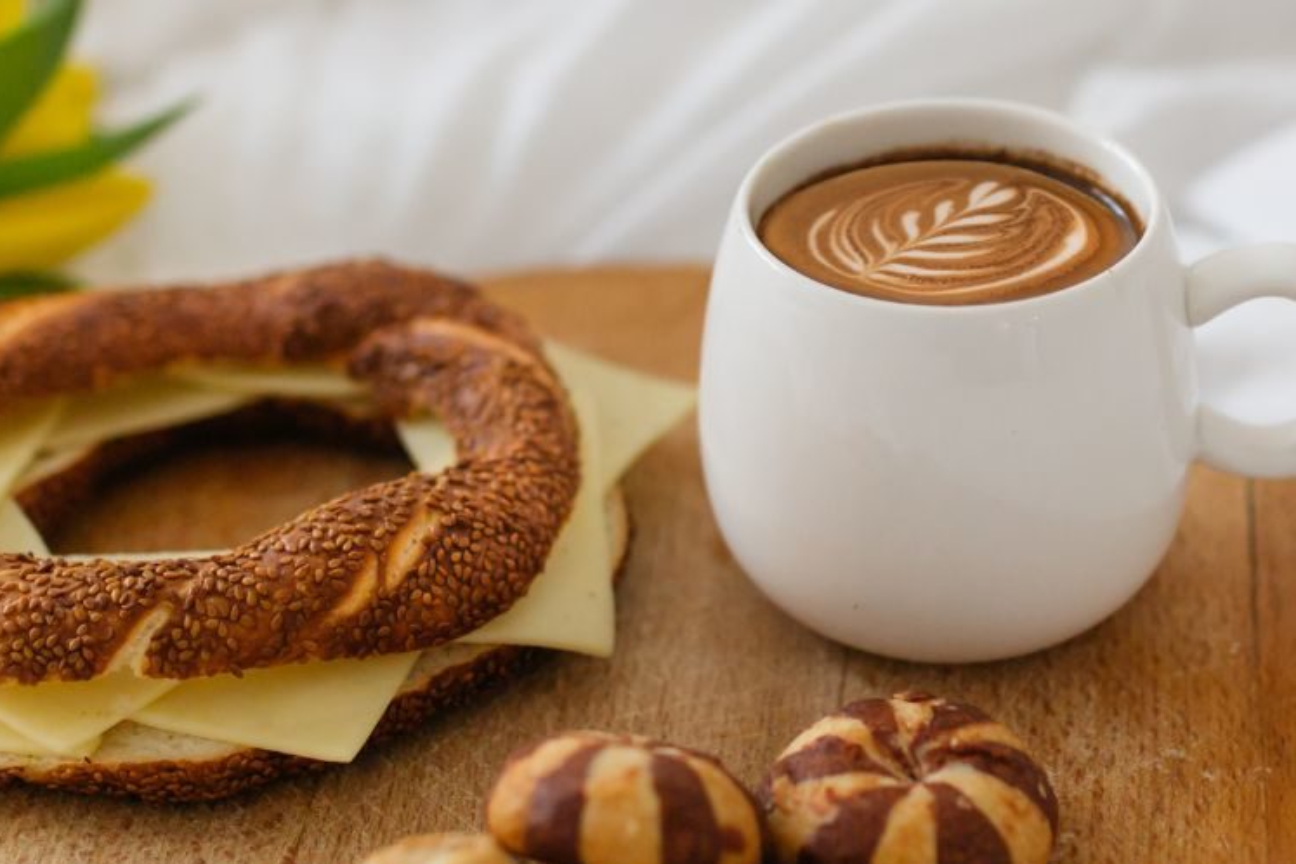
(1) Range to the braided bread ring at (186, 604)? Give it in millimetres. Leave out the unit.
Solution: 474
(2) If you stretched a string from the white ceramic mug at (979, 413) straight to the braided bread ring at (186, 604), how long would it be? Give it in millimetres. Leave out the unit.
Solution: 140
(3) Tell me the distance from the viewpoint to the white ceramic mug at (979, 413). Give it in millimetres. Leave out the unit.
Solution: 462
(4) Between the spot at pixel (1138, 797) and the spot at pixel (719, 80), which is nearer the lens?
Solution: spot at pixel (1138, 797)
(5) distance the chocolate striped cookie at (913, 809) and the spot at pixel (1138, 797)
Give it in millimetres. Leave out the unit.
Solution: 60
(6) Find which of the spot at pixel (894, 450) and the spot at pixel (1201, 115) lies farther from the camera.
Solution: spot at pixel (1201, 115)
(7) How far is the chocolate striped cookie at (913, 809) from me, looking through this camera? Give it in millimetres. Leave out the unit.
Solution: 441
